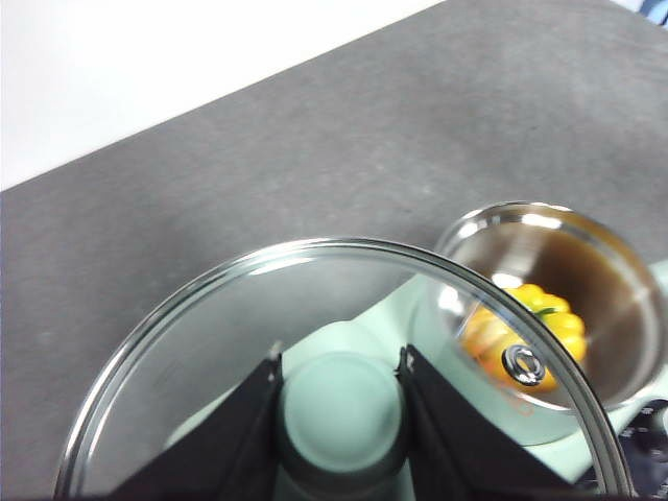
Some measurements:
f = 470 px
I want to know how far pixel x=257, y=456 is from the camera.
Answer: Estimated at 9.2 centimeters.
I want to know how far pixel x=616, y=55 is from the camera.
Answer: Estimated at 71.3 centimeters.
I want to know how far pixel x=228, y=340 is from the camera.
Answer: Estimated at 15.8 centimeters.
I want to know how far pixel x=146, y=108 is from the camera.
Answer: Estimated at 56.2 centimeters.
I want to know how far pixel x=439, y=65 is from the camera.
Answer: Estimated at 68.2 centimeters.
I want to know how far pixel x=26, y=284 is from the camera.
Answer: Estimated at 45.7 centimeters.
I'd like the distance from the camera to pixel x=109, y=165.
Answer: Roughly 54.9 centimeters from the viewpoint.
